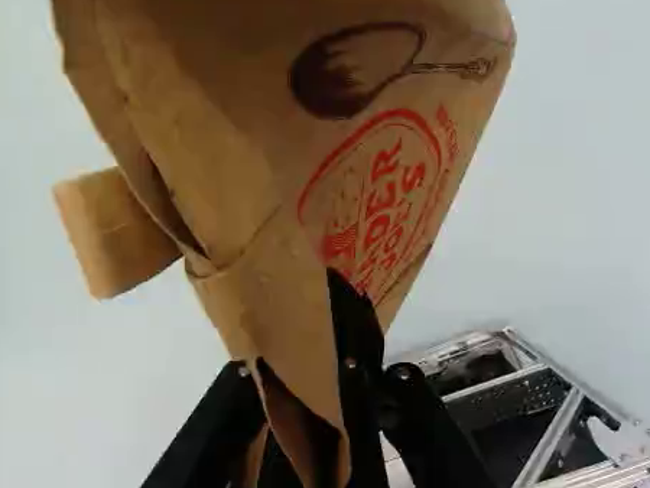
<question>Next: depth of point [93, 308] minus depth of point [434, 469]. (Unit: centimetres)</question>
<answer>97.6</answer>
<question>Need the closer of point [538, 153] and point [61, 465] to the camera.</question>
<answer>point [538, 153]</answer>
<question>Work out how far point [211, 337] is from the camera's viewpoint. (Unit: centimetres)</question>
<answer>101.0</answer>
